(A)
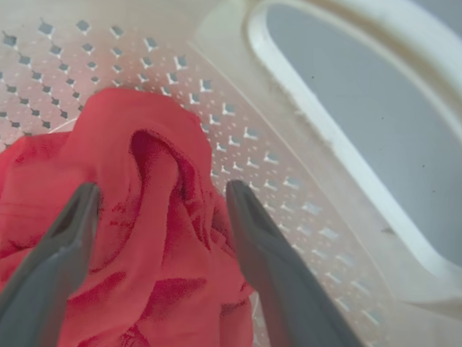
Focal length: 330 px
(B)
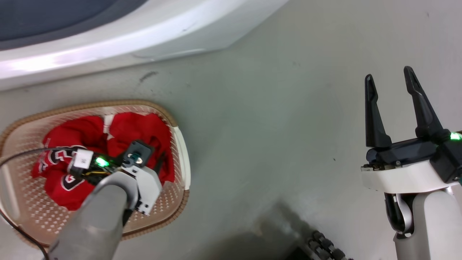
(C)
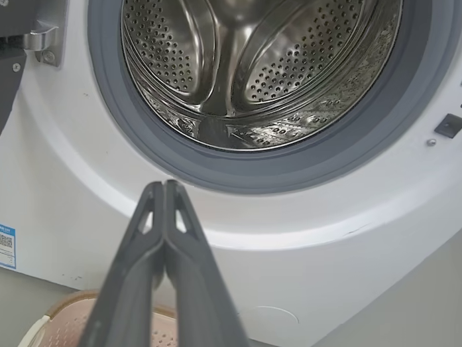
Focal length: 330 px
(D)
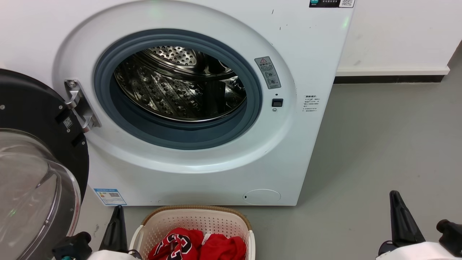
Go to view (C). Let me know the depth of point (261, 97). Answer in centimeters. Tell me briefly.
75.6 cm from the camera.
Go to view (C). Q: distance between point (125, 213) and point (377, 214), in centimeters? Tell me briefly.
Around 31.2 cm, point to point.
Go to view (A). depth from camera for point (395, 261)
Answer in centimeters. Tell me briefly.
About 13.6 cm.
